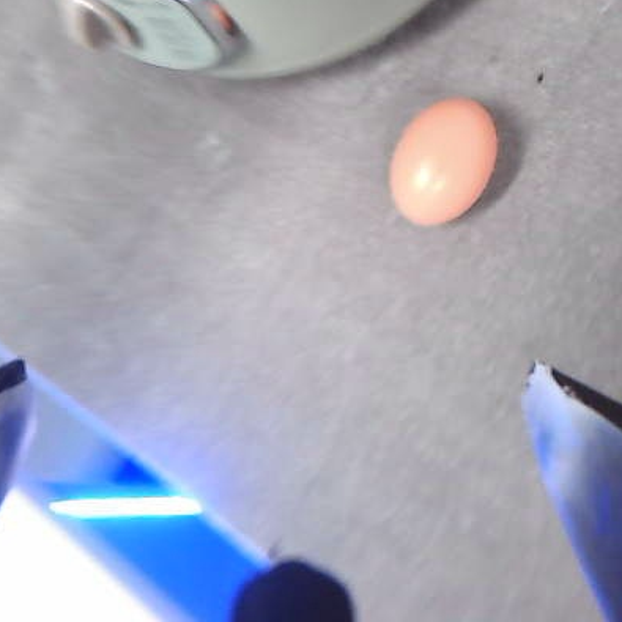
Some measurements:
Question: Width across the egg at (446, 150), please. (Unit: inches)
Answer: About 1.6 inches

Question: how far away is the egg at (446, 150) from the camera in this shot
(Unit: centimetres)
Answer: About 30.2 centimetres

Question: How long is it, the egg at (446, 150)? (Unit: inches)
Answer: About 2.3 inches

